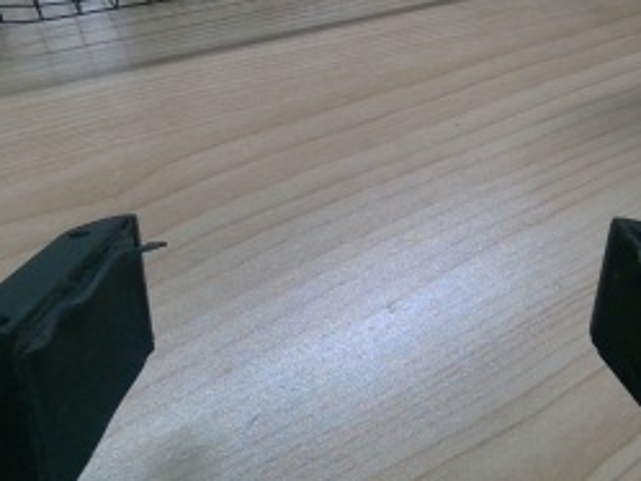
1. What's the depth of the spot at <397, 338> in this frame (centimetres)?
The spot at <397, 338> sits about 15.6 centimeters away.
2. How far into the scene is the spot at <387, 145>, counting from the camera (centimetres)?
Its depth is about 19.9 centimeters.
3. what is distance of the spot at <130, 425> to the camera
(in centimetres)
That's 13.4 centimeters.
